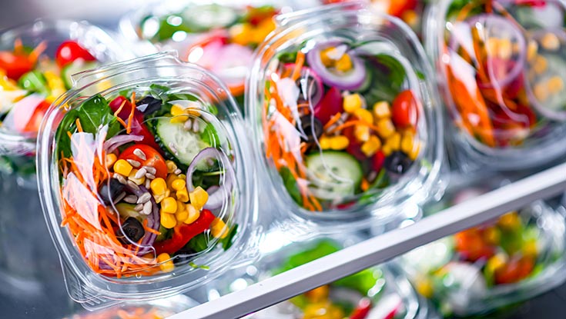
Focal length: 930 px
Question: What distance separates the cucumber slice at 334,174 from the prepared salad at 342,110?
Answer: 46mm

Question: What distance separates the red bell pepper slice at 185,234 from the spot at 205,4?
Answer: 265mm

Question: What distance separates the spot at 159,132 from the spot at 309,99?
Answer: 117mm

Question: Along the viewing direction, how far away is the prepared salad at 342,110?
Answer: 646mm

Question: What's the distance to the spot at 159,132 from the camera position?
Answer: 578mm

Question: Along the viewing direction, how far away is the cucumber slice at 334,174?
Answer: 649mm

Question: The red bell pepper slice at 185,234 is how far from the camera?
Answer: 583mm

